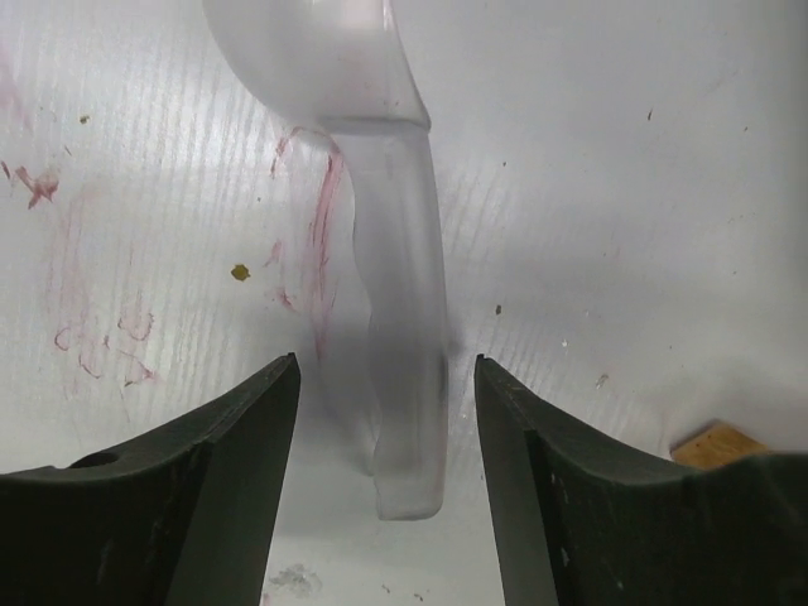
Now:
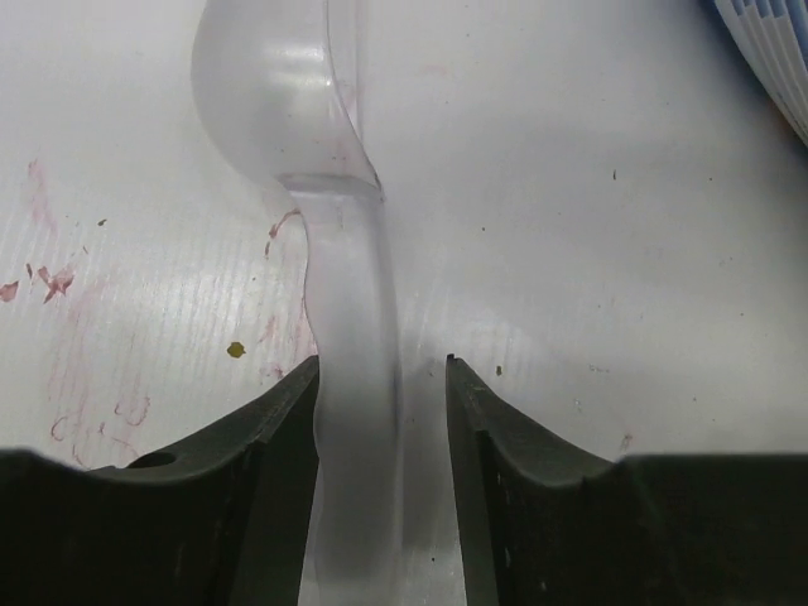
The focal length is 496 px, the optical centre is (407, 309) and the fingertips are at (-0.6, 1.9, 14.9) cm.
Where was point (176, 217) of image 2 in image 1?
[170, 121]
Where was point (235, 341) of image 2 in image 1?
[239, 264]
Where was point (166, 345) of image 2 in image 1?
[166, 262]
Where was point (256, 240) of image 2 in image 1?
[261, 156]
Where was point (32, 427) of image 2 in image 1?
[33, 336]
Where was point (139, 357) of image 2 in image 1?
[139, 273]
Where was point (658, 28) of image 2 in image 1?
out of view
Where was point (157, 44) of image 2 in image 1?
out of view
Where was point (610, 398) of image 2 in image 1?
[596, 341]
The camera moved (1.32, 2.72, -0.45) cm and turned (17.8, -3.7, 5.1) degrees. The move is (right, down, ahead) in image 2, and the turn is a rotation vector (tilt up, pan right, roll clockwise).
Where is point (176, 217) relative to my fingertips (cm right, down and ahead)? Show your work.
In image 1: (170, 121)
Lens distortion: small
Without the rotation = (170, 121) rotated by (-17.8, 3.7, -5.1) degrees = (213, 304)
Disparity in y = 304 − 217 = 87 px
Pixels from centre = 304 − 309 = -5 px
Depth = (focal length × move down − pixels from centre × move ahead) ÷ disparity = (496 × 2.72 − (-5) × (-0.45)) ÷ 87 = (1349.12 − 2.25) ÷ 87 = 1346.87 ÷ 87 = 15.5 cm
Right of the camera = (x − centre x) × depth ÷ focal length = (176 − 407) × 15.5 ÷ 496 = -7.2 cm
Down from the camera = (y − centre y) × depth ÷ focal length = (217 − 309) × 15.5 ÷ 496 = -2.9 cm
From the fingertips = (right, down, depth) − fingertips = (-7.2, -2.9, 15.5) − (-0.6, 1.9, 14.9) = (-6.6, -4.8, 0.6) cm
If I closed now, would that point be between the fingertips? no
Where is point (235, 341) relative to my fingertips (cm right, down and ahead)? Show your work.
In image 1: (239, 264)
Lens distortion: small
Without the rotation = (239, 264) rotated by (-17.8, 3.7, -5.1) degrees = (274, 433)
Disparity in y = 433 − 341 = 92 px
Pixels from centre = 433 − 309 = 124 px
Depth = (focal length × move down − pixels from centre × move ahead) ÷ disparity = (496 × 2.72 − 124 × (-0.45)) ÷ 92 = (1349.12 − (-55.8)) ÷ 92 = 1404.92 ÷ 92 = 15.3 cm
Right of the camera = (x − centre x) × depth ÷ focal length = (235 − 407) × 15.3 ÷ 496 = -5.3 cm
Down from the camera = (y − centre y) × depth ÷ focal length = (341 − 309) × 15.3 ÷ 496 = 1.0 cm
From the fingertips = (right, down, depth) − fingertips = (-5.3, 1.0, 15.3) − (-0.6, 1.9, 14.9) = (-4.7, -0.9, 0.4) cm
If I closed now, would that point be between the fingertips? maybe
